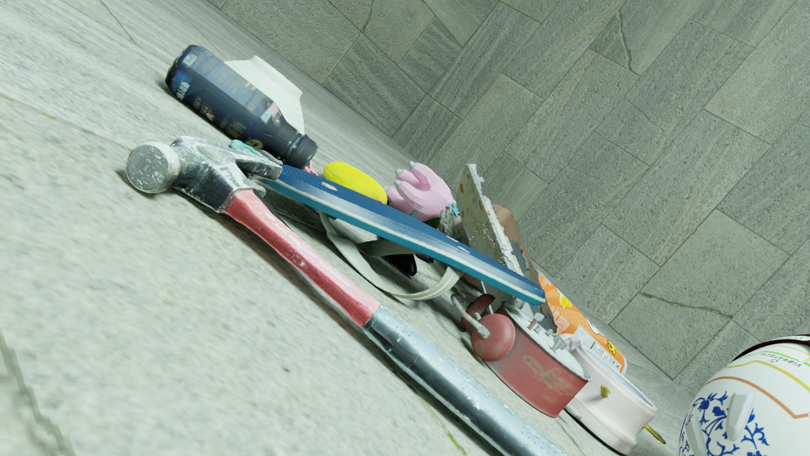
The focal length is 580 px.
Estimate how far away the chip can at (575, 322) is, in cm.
81.9
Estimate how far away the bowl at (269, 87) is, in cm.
74.4
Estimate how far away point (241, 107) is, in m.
0.566
